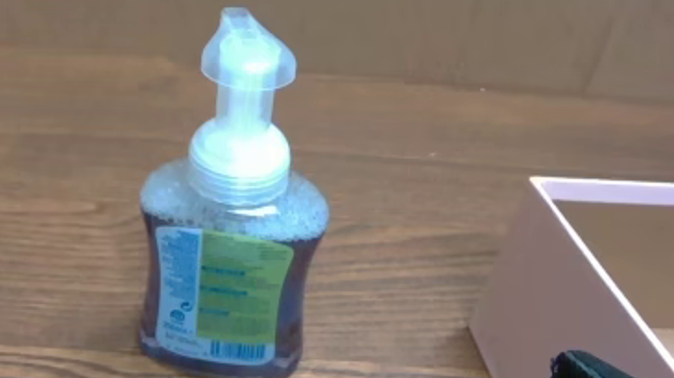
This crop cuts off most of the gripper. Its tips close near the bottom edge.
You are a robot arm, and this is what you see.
The distance from the fingertips to the box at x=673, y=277 is 33.4 cm.
